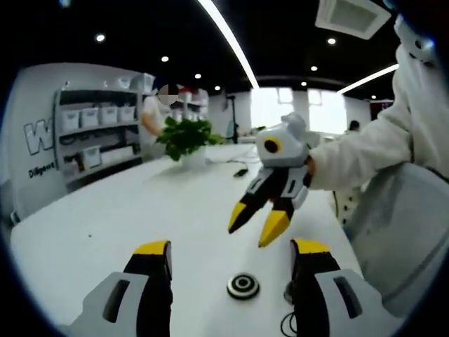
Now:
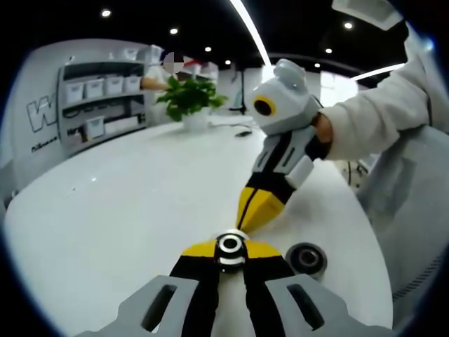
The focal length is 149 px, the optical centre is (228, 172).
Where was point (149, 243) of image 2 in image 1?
[185, 288]
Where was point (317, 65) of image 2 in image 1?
[304, 84]
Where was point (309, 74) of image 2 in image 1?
[296, 93]
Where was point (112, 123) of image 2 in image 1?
[108, 152]
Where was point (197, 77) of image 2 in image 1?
[188, 105]
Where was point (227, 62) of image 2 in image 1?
[217, 87]
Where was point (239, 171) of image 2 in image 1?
hidden
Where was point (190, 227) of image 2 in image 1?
[214, 272]
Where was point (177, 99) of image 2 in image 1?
[176, 139]
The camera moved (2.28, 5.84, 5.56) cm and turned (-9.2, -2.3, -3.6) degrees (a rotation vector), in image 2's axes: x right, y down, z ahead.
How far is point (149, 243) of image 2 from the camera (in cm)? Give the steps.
In image 1: (185, 288)
Lens distortion: too large to triangulate
Depth ≈ 13.7 cm
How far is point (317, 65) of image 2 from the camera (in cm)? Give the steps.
In image 1: (304, 84)
Lens distortion: too large to triangulate
Depth ≈ 331.8 cm
